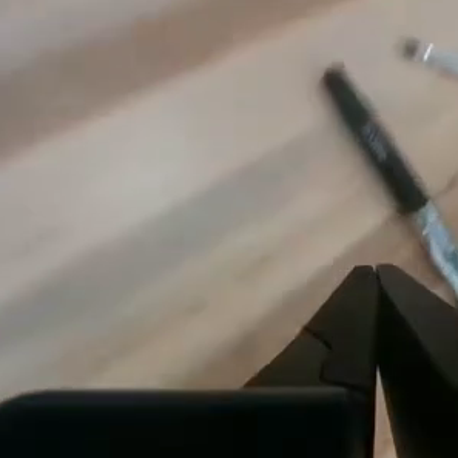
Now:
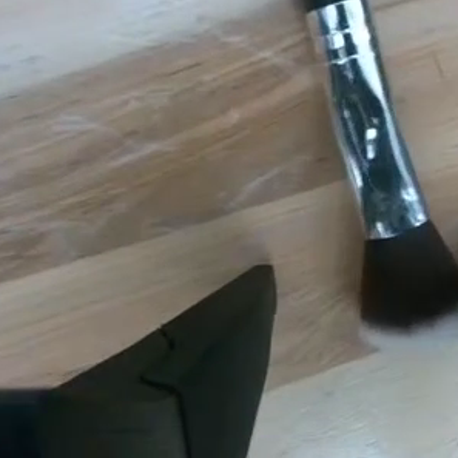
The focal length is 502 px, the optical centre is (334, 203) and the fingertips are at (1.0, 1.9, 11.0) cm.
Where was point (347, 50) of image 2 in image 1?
[427, 225]
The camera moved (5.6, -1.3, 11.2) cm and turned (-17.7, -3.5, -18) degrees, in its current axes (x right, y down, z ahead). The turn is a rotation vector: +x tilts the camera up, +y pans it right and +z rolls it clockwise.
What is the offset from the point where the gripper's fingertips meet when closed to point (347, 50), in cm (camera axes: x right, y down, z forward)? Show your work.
In image 1: (427, 225)
Lens distortion: small
Without the rotation = (427, 225) rotated by (17.7, 3.5, 18) degrees = (475, 103)
Shift in x = 475 - 347 = 128 px
Pixels from centre = 475 - 334 = 141 px
Depth = (focal length * move right - pixels from centre * move ahead) / shift = (502 * 5.6 - 141 * 11.2) / 128 = (2811.2 - 1579.2) / 128 = 1232 / 128 = 9.6 cm
Right of the camera = (x - centre x) * depth / focal length = (347 - 334) * 9.6 / 502 = 0.2 cm
Down from the camera = (y - centre y) * depth / focal length = (50 - 203) * 9.6 / 502 = -2.9 cm
Offset = (right, down, depth) - fingertips = (0.2, -2.9, 9.6) - (1.0, 1.9, 11.0) = (-0.8, -4.8, -1.4) cm
Is that point where the fingertips would close? no
